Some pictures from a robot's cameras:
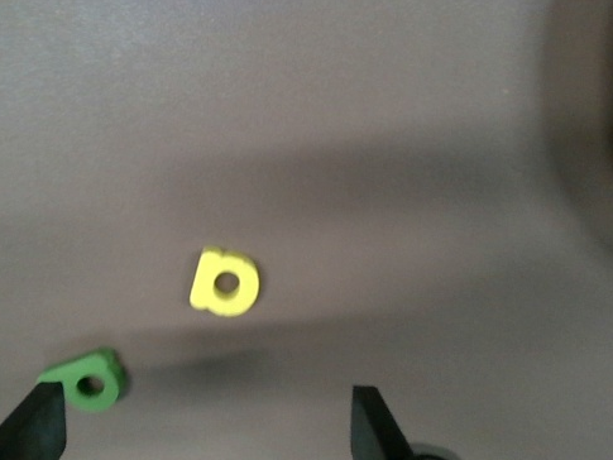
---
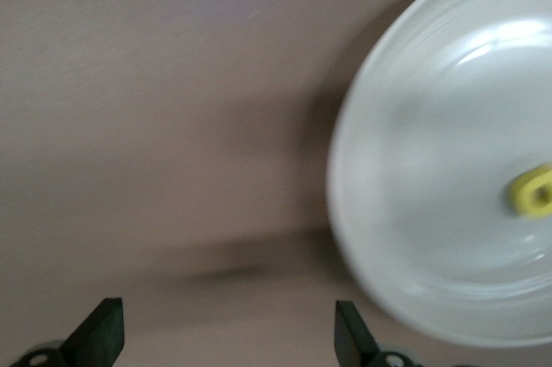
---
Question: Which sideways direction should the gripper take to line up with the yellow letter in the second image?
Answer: Right.

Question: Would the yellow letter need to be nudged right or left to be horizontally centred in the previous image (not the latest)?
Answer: Right.

